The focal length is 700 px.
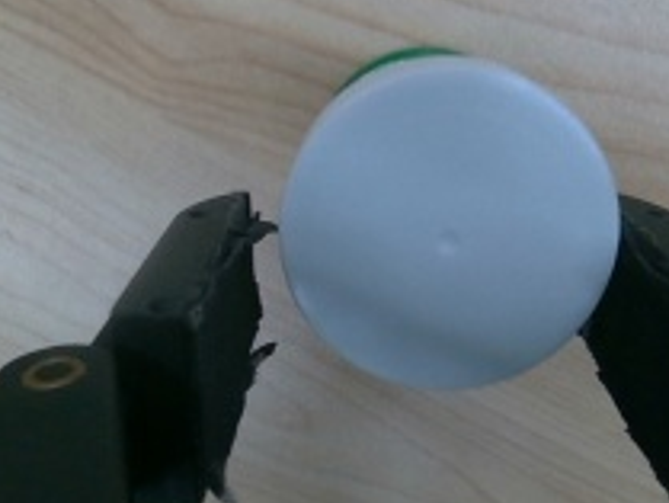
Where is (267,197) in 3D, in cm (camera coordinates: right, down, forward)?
(-1.3, -1.1, 13.6)

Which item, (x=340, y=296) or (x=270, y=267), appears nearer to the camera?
(x=340, y=296)

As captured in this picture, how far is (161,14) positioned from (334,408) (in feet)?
0.283

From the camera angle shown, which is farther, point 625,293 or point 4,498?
point 625,293

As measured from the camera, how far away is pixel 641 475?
0.151 meters

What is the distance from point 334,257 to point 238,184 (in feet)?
0.194

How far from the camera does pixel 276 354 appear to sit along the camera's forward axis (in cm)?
14.7

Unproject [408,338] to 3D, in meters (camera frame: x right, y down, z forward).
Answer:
(0.009, 0.010, 0.084)

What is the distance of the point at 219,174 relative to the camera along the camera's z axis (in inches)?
5.32

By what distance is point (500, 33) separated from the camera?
12.3cm

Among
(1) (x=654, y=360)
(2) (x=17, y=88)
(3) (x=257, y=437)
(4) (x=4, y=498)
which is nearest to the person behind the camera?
(4) (x=4, y=498)

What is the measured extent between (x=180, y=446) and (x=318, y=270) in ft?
0.080

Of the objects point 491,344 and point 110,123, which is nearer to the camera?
point 491,344

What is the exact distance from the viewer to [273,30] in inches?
4.93

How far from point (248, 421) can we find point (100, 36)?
84mm

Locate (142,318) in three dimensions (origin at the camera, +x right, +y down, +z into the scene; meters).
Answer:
(-0.019, 0.007, 0.072)

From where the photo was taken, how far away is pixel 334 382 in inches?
5.84

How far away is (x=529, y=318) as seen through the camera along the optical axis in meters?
0.082

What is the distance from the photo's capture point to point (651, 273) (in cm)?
7.8

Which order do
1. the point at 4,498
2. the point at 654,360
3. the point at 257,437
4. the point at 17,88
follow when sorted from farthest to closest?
the point at 257,437
the point at 17,88
the point at 654,360
the point at 4,498

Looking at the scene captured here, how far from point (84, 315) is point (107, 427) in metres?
0.090

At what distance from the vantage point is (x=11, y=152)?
0.448 feet

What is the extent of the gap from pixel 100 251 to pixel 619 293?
0.100 meters
